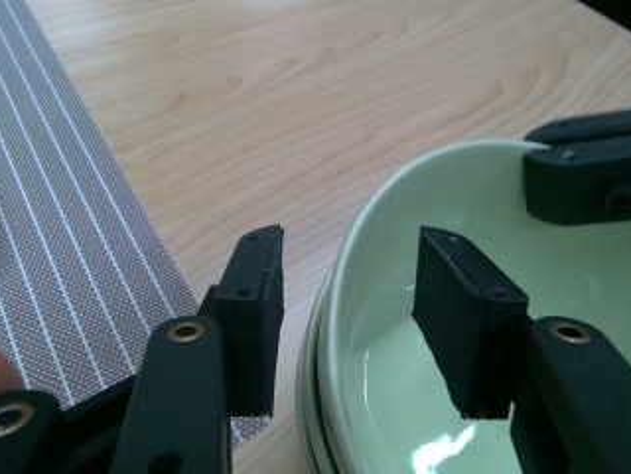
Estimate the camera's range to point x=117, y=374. About 184 millimetres
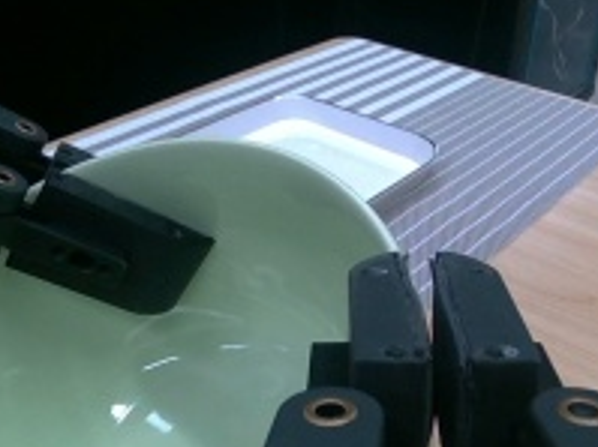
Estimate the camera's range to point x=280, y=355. About 161 millimetres
